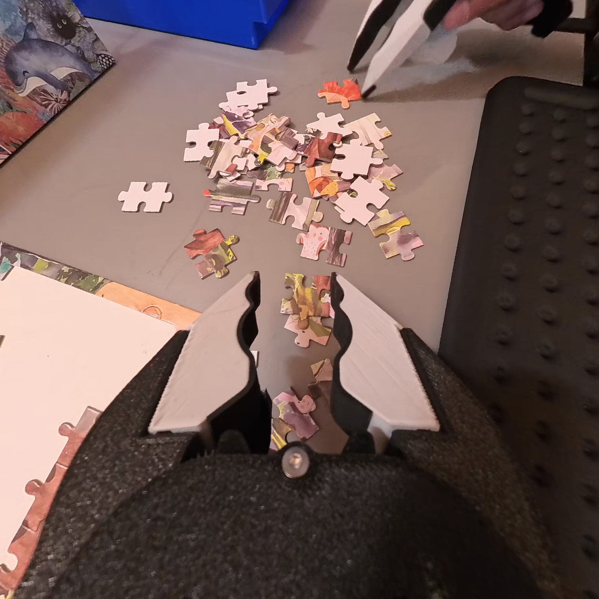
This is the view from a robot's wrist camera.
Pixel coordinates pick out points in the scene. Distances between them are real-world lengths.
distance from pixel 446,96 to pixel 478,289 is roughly 20.4 cm
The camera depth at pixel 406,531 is 4.3 cm.
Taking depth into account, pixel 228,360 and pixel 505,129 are 27.0 cm apart.
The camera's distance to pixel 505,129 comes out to 20.0 cm.
